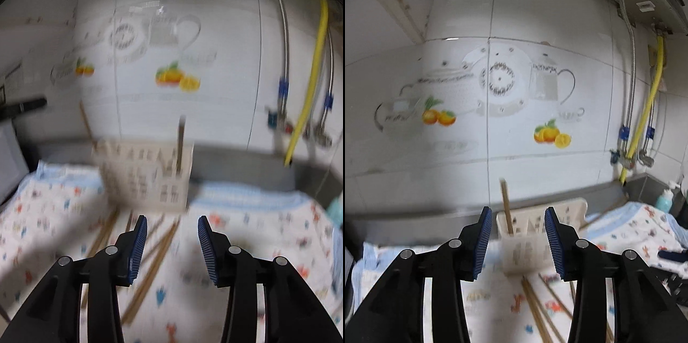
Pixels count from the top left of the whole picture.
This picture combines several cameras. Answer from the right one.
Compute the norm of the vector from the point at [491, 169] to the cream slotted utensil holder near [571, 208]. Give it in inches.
7.8 in.
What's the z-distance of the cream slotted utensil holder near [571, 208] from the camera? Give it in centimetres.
35.7 cm.
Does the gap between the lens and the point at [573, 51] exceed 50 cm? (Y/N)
N.
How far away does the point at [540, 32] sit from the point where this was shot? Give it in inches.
10.2 in.
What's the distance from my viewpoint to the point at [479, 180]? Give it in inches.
14.0 in.
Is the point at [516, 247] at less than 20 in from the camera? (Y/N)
Y.
